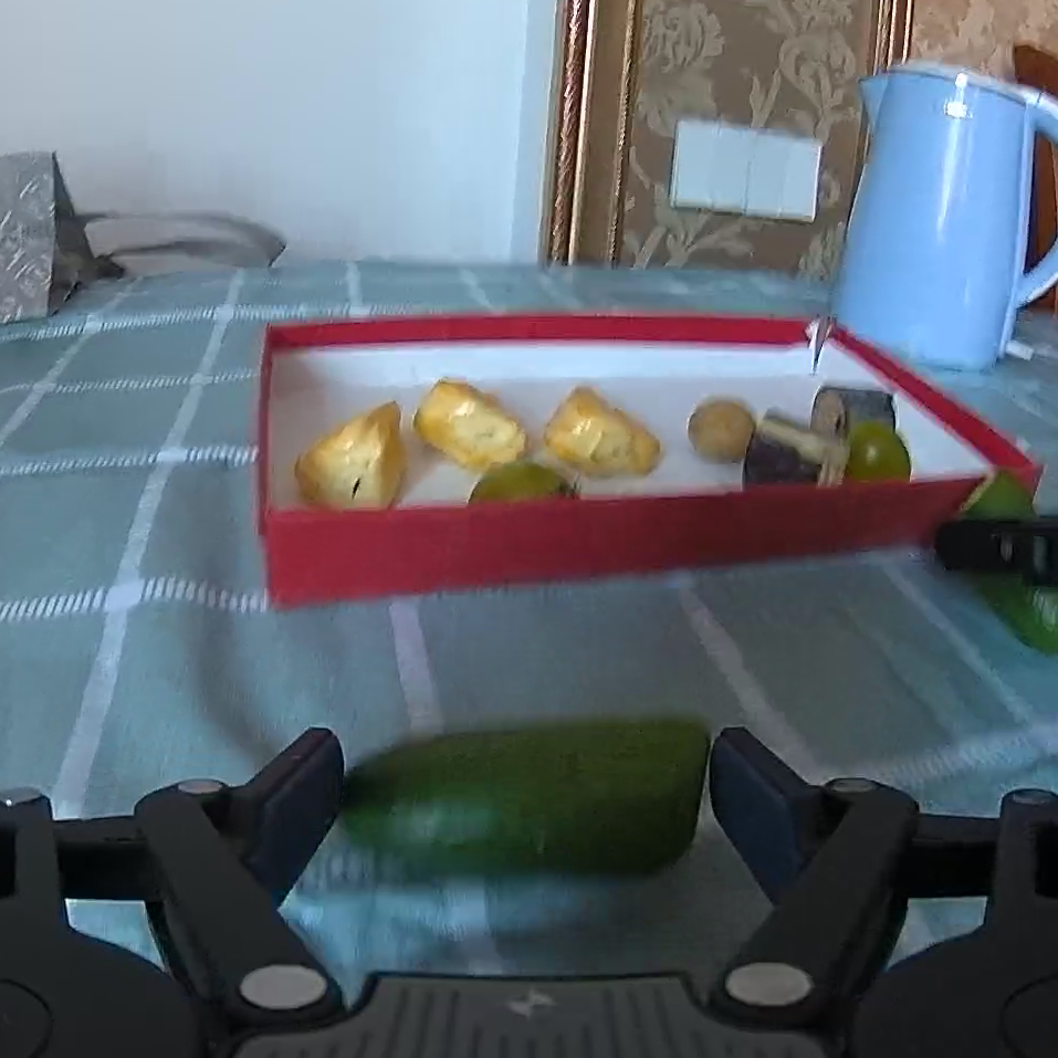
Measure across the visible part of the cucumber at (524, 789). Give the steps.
Actual size ≈ 2.5 cm
Endpoints: (524, 728), (525, 872)
Size in the image = √((525 − 524)² + (872 − 728)²) = 144 px
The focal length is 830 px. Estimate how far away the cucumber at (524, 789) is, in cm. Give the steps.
Depth = focal length × actual size ÷ size in the image = 830 × 2.5 ÷ 144 = 14.4 cm
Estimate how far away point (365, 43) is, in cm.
71.3
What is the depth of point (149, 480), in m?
0.31
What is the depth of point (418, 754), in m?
0.14
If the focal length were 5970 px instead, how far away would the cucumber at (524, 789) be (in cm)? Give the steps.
Depth = focal length × actual size ÷ size in the image = 5970 × 2.5 ÷ 144 = 103.6 cm
